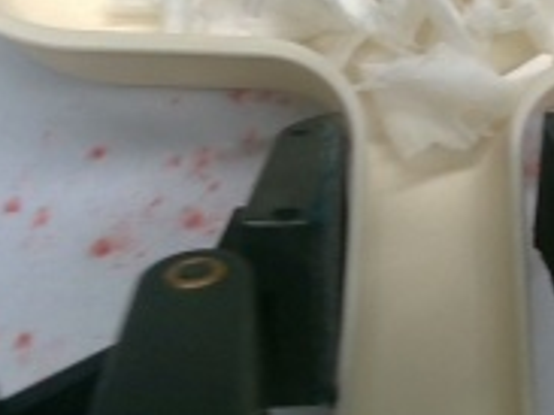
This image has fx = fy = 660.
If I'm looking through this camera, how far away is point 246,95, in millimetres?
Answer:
approximately 115 millimetres
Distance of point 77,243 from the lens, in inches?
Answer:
approximately 5 inches
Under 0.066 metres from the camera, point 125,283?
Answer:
no
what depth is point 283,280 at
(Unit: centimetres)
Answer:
approximately 7 centimetres
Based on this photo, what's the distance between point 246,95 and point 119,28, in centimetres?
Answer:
approximately 2 centimetres
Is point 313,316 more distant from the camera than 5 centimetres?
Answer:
yes
